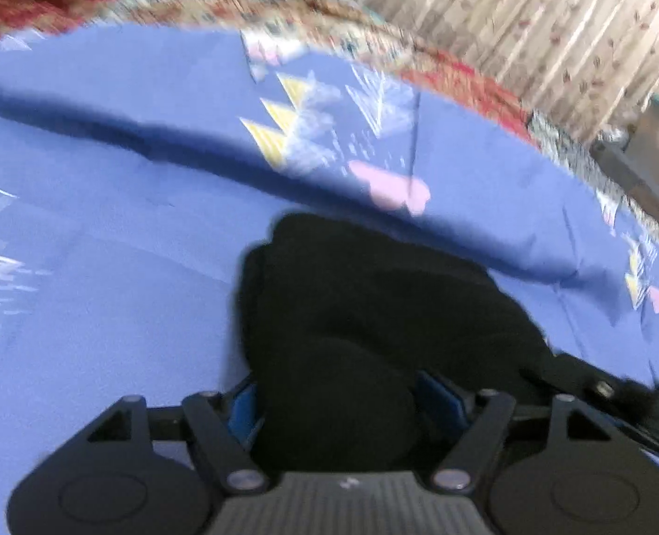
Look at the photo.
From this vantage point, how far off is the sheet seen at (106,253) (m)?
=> Approx. 0.164 m
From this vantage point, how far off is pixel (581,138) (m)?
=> Approx. 0.812 m
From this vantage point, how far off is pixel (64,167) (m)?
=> Approx. 0.191 m
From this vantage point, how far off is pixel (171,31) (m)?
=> Approx. 0.238 m
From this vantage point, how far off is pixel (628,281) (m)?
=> Approx. 0.341 m
